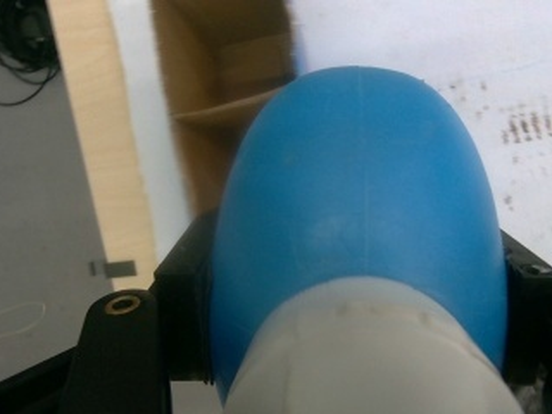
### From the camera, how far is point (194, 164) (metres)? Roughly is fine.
Roughly 0.30 m

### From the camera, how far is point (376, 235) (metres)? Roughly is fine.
Roughly 0.07 m

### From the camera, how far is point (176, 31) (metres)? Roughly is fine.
Roughly 0.32 m

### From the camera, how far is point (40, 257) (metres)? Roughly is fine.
Roughly 1.30 m

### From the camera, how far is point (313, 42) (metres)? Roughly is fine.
Roughly 0.41 m

